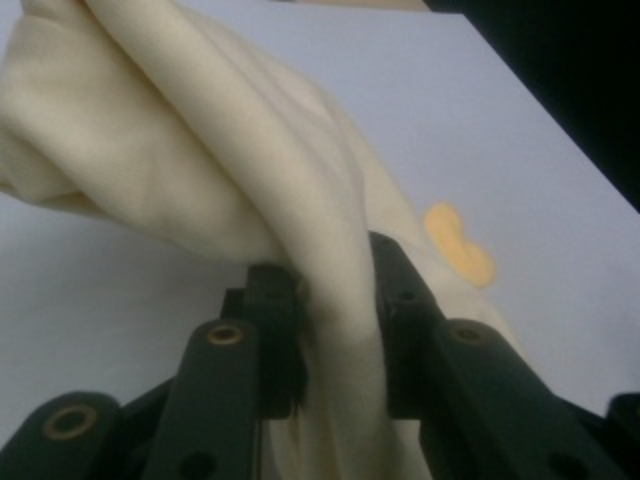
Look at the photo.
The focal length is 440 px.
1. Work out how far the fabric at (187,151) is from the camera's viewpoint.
8.7 cm
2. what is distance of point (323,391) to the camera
8.7 cm
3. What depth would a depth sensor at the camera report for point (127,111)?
8.4 cm
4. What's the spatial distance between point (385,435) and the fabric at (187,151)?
6.9 cm
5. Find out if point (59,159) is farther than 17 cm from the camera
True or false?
false
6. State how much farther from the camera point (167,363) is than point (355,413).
5.3 cm
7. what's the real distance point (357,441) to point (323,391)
1.1 cm
